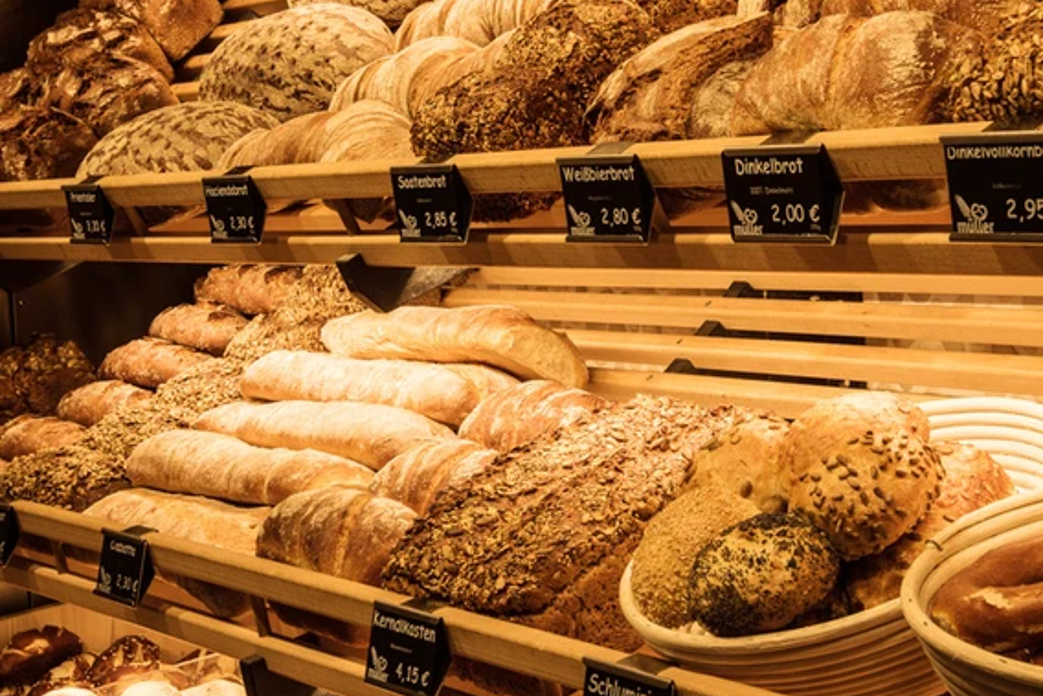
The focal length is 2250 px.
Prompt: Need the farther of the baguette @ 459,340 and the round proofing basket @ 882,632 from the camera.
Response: The baguette, I'd say.

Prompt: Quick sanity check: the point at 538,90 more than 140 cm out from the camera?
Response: Yes.

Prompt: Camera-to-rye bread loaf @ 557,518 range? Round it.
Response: About 170 cm from the camera.

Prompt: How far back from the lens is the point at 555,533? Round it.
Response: The point at 555,533 sits about 168 cm away.

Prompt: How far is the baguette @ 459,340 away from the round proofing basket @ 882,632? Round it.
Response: Around 78 cm, point to point.

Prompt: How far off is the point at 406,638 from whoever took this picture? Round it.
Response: Close to 171 cm.

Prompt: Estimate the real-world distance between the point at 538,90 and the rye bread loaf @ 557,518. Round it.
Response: It comes to 33 cm.

